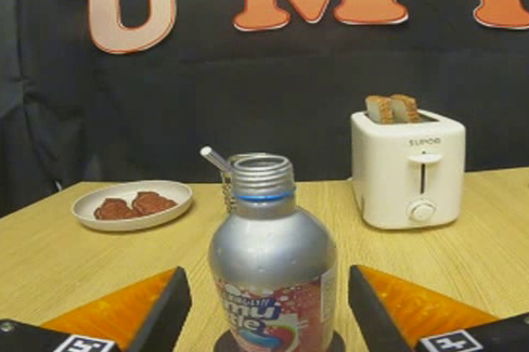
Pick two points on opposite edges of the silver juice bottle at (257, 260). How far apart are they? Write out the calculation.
Physical size ≈ 7.0 cm
Endpoints: (209, 264), (335, 255)
Size in pixels = √((335 − 209)² + (264 − 255)²) = 126 px
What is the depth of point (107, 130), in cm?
97.2
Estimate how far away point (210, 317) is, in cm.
30.5
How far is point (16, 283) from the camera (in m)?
0.367
